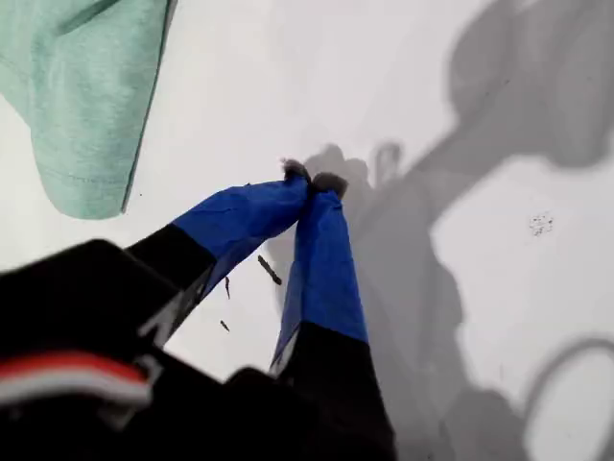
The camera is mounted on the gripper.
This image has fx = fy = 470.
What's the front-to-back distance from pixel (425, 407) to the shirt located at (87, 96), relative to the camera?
4.7 centimetres

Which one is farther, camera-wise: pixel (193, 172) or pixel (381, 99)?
Pixel (193, 172)

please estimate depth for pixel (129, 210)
26.1 centimetres

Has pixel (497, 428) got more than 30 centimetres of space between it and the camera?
No

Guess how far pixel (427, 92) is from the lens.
15.4 centimetres

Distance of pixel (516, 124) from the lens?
14.2 centimetres

